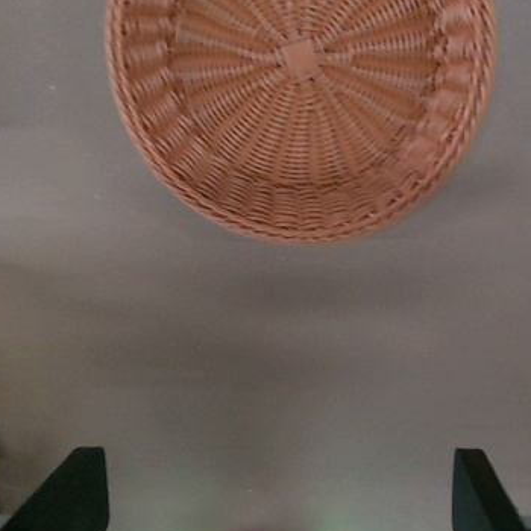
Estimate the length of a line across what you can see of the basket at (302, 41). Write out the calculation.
Physical size ≈ 29.2 cm
Opposite edges: (109, 70), (493, 70)
Size in the image = 493 − 109 = 384 px
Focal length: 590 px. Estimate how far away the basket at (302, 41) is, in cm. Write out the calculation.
Depth = focal length × physical size / size in the image = 590 × 29.2 / 384 = 44.9 cm
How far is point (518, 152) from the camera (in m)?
0.515
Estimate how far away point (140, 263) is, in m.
0.563
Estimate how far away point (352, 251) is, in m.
0.552
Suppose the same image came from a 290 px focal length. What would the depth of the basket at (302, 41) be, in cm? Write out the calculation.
Depth = focal length × physical size / size in the image = 290 × 29.2 / 384 = 22.1 cm
